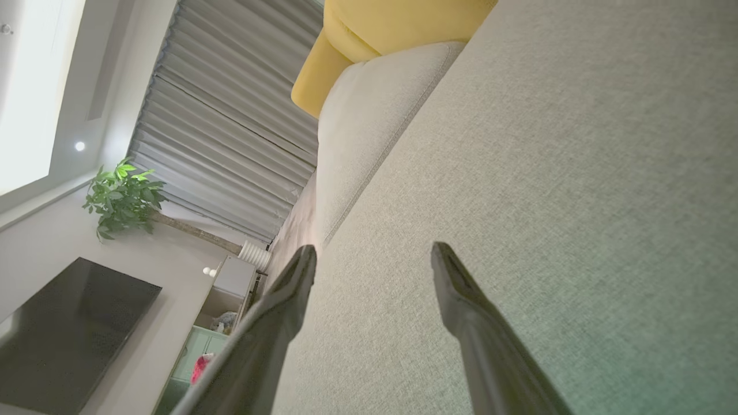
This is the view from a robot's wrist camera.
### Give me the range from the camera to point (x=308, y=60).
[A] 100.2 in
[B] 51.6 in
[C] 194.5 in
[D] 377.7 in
[A] 100.2 in

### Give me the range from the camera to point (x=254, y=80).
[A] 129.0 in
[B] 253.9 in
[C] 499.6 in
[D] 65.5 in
[A] 129.0 in

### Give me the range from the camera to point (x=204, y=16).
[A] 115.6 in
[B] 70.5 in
[A] 115.6 in

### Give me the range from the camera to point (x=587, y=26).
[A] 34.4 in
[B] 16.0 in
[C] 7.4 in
[C] 7.4 in

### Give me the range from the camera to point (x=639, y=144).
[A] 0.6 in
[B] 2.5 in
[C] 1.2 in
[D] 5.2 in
[D] 5.2 in

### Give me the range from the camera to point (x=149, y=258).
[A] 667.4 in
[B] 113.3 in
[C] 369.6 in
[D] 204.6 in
[B] 113.3 in

